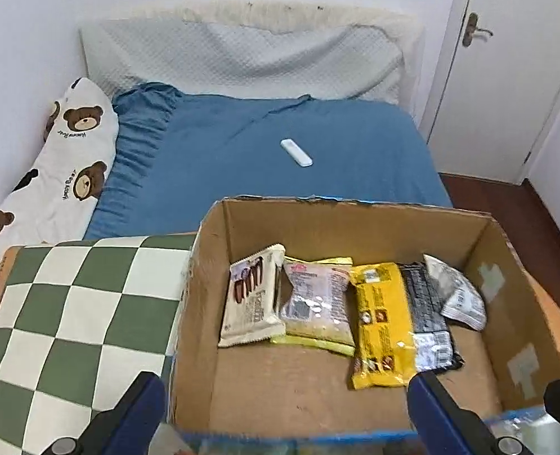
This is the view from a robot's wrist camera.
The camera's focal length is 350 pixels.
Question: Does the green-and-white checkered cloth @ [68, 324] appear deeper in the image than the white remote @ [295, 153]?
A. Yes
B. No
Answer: B.

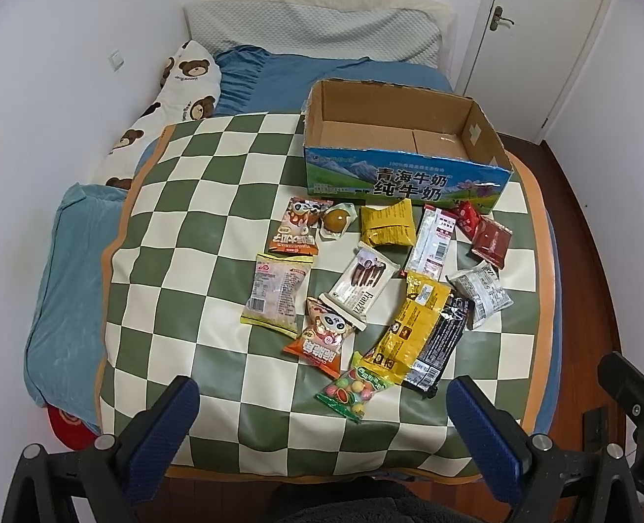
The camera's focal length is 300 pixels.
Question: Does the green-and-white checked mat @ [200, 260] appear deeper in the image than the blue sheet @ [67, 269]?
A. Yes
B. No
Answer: B.

